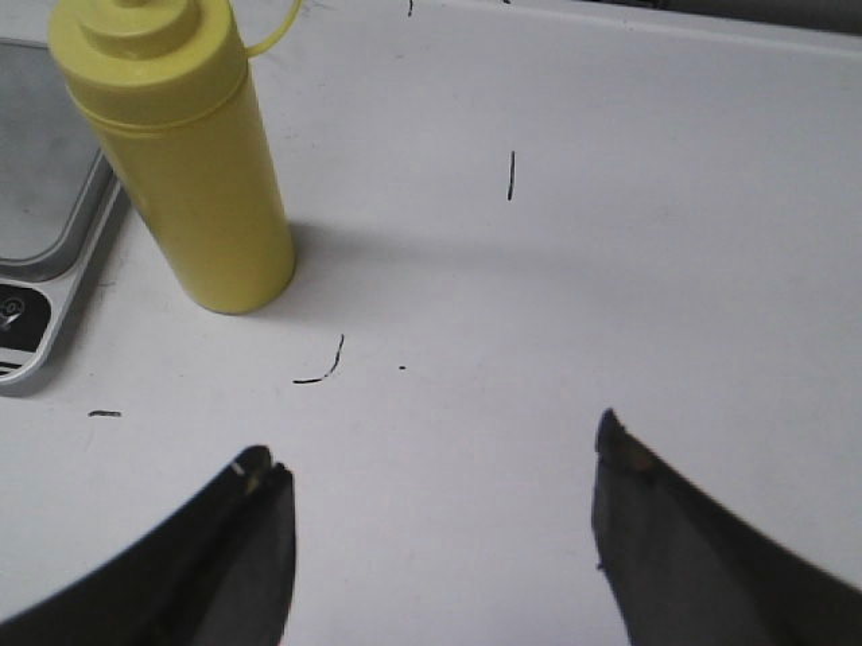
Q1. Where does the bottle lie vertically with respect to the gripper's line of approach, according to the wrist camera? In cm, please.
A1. up: 6.6

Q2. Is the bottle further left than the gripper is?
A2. Yes

